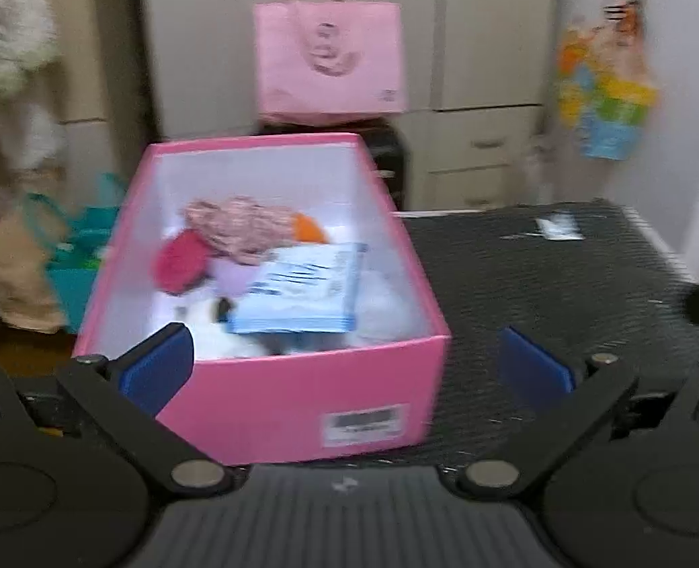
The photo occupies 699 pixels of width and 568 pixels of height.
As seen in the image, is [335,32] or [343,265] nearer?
[343,265]

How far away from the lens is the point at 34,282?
99.4 centimetres

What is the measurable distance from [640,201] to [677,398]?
3.598ft

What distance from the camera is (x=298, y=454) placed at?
30.6 centimetres

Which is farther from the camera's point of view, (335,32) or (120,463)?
(335,32)

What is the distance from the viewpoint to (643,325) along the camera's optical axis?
417 mm

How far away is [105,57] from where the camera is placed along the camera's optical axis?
108.3 cm

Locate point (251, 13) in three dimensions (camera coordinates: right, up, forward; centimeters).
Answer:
(-21.8, 59.2, 98.2)

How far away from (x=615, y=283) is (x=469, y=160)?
0.972 m

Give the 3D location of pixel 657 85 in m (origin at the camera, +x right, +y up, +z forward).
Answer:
(0.645, 0.386, 0.839)

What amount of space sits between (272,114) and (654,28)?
2.765 feet

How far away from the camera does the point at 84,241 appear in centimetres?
104.5

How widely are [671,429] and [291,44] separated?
3.452ft

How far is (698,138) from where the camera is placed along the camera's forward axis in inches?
29.95

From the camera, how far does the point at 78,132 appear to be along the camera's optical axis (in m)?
1.150

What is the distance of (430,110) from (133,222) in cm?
103.5

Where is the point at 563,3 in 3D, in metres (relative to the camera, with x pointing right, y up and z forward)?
(0.586, 0.733, 1.107)

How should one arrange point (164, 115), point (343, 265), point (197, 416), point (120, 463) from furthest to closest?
point (164, 115)
point (343, 265)
point (197, 416)
point (120, 463)

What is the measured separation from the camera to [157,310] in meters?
0.419

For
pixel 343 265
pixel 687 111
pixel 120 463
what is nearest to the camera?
pixel 120 463

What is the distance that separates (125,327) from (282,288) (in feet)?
0.382

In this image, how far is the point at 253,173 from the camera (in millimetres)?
480
